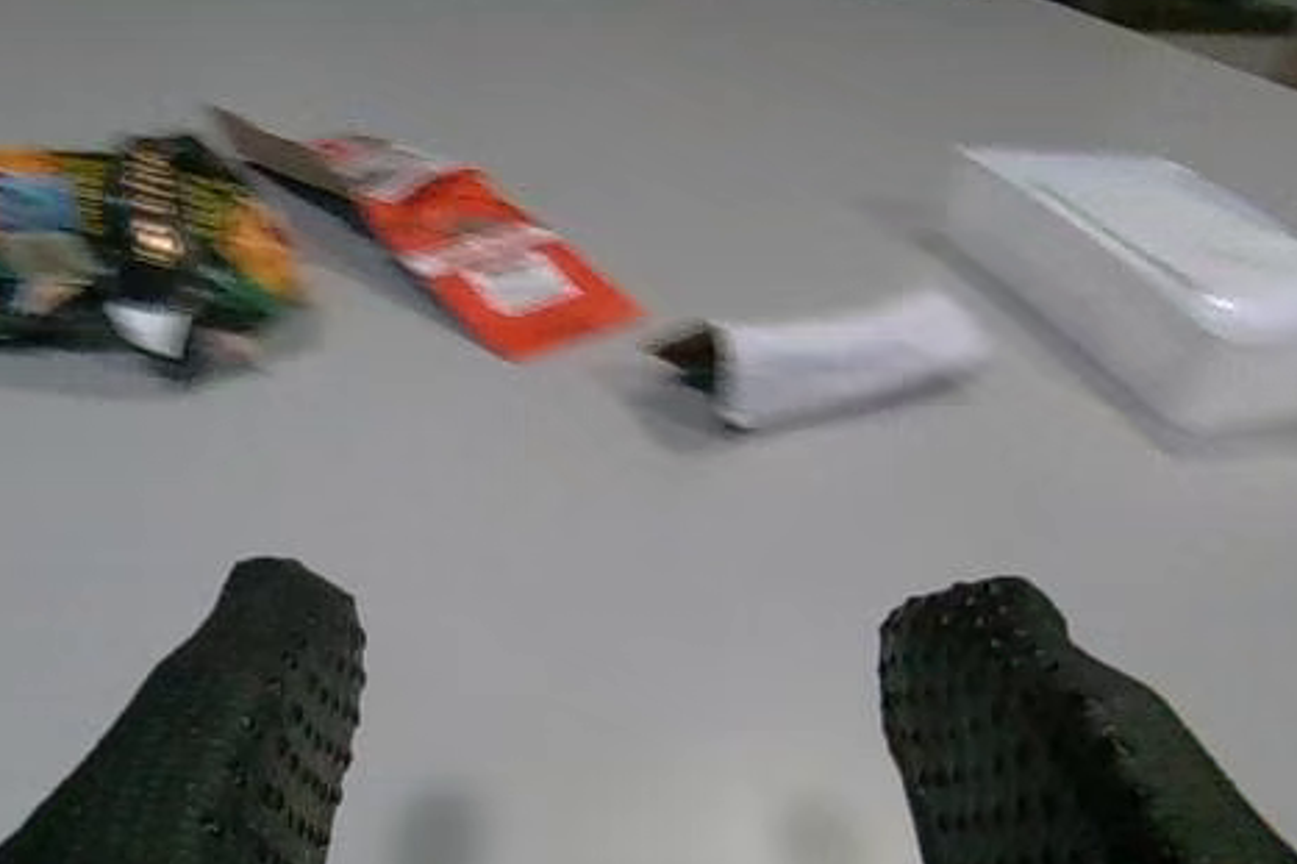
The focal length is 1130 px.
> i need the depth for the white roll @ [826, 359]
approximately 0.277 metres
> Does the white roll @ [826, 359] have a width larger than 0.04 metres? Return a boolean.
false
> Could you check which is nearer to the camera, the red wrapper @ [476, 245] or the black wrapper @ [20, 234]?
the black wrapper
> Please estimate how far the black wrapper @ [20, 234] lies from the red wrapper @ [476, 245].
approximately 0.121 metres
